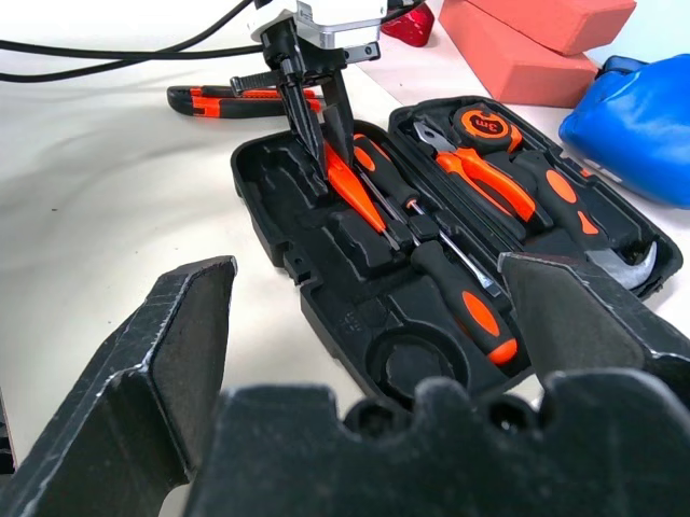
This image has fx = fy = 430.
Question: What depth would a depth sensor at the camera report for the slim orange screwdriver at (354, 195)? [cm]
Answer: 30.1 cm.

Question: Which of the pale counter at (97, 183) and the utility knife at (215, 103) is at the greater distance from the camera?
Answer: The utility knife.

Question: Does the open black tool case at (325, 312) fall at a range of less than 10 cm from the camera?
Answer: No.

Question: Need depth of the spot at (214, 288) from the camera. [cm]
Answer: 8.6 cm.

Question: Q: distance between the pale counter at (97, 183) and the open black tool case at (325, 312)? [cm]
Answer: 19.3 cm.

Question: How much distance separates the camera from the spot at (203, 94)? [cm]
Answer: 36.4 cm.

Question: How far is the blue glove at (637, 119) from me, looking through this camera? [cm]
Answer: 34.9 cm.

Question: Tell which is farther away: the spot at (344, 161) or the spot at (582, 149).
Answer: The spot at (582, 149).

